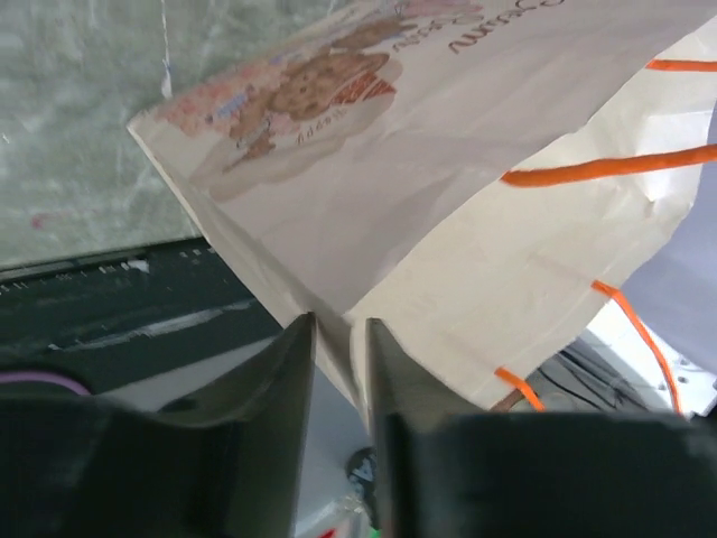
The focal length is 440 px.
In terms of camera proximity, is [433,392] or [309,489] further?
[309,489]

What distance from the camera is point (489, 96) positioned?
6.32 inches

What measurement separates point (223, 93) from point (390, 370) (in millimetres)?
226

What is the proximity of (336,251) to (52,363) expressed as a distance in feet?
1.046

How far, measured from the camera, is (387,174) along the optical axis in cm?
14.9

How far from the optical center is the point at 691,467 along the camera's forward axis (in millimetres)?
31

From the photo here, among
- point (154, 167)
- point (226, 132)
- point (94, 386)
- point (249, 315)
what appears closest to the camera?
point (226, 132)

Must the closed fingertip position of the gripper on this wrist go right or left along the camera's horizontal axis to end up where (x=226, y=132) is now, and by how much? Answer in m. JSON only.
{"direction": "left", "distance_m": 0.060}

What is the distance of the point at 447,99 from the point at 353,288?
3.55 inches

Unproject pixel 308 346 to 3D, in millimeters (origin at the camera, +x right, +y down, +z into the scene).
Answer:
(-15, 23, 135)

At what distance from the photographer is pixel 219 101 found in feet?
0.831

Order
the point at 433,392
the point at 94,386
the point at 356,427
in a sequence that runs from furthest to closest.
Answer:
the point at 356,427, the point at 94,386, the point at 433,392

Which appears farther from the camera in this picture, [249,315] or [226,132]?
[249,315]

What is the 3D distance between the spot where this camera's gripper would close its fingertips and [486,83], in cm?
10.6

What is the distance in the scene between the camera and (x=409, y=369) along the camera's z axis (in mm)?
96

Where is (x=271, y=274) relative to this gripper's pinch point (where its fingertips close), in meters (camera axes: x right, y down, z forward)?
(-0.026, -0.017, 0.016)

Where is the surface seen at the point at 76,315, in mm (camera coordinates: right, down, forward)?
(-217, 34, 336)

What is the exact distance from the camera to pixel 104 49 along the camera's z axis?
10.79 inches

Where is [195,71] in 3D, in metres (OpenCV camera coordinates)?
(-0.115, -0.143, 0.310)

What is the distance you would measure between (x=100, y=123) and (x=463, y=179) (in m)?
0.267

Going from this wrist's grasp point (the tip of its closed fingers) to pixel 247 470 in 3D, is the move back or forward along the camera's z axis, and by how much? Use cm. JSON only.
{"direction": "back", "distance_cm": 8.3}

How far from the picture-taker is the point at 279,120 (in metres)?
0.207

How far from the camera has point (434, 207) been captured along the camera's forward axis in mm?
130

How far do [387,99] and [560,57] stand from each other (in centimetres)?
6.7

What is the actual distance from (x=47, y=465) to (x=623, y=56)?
189 millimetres

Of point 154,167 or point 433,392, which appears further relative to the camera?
point 154,167

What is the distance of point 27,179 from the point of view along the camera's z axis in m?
0.281
